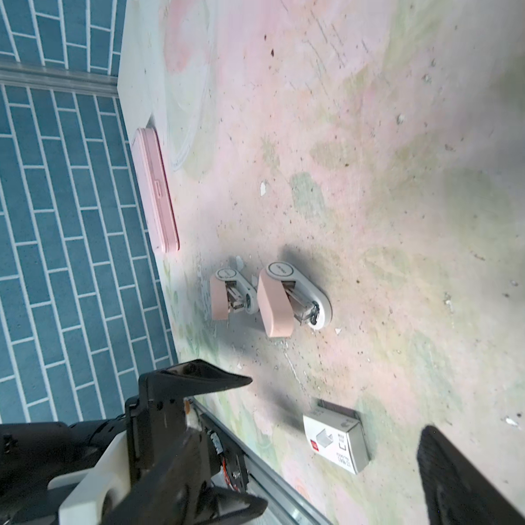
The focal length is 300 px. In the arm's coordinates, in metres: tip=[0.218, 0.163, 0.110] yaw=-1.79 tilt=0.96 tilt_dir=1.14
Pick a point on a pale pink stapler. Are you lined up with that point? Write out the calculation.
Pale pink stapler: pixel (291, 298)
Where the gripper would land, going straight down: (460, 346)
Gap right in the image ~ -0.120 m
Gap up in the image ~ -0.008 m, ignoring height (the point only appears above the landing spot because of the viewpoint)
Image right, in the arm's axes = (cos(yaw), sin(yaw)) = (cos(-1.79), sin(-1.79)) = (-0.217, -0.976)
Image up, in the arm's axes = (-sin(yaw), cos(yaw)) = (0.976, -0.217)
Move = gap right * image right + gap up * image up = -0.120 * (-0.217, -0.976) + (-0.008) * (0.976, -0.217) = (0.018, 0.119) m
Goal = tip + move = (0.218, 0.163) + (0.018, 0.119) = (0.236, 0.282) m
Distance to move = sqrt(0.018**2 + 0.119**2) = 0.120 m
Lined up (within 0.02 m)? 0.120 >= 0.02, so no
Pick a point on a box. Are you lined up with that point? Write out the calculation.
Box: pixel (331, 431)
Where the gripper would land, going straight down: (460, 346)
Gap right in the image ~ -0.076 m
Gap up in the image ~ -0.097 m
Image right, in the arm's axes = (cos(yaw), sin(yaw)) = (cos(-1.79), sin(-1.79)) = (-0.217, -0.976)
Image up, in the arm's axes = (-sin(yaw), cos(yaw)) = (0.976, -0.217)
Move = gap right * image right + gap up * image up = -0.076 * (-0.217, -0.976) + (-0.097) * (0.976, -0.217) = (-0.078, 0.095) m
Goal = tip + move = (0.218, 0.163) + (-0.078, 0.095) = (0.140, 0.258) m
Distance to move = sqrt((-0.078)**2 + 0.095**2) = 0.123 m
Lined up (within 0.02 m)? 0.123 >= 0.02, so no
